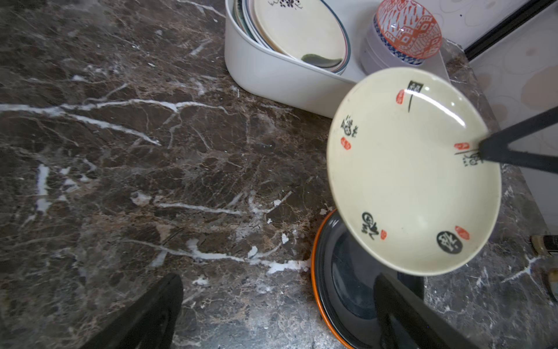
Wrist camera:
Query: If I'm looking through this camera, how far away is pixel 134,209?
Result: approximately 18.2cm
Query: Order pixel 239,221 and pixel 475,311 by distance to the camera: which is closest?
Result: pixel 239,221
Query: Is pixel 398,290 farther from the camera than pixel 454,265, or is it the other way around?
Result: pixel 454,265
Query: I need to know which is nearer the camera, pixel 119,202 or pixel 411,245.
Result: pixel 411,245
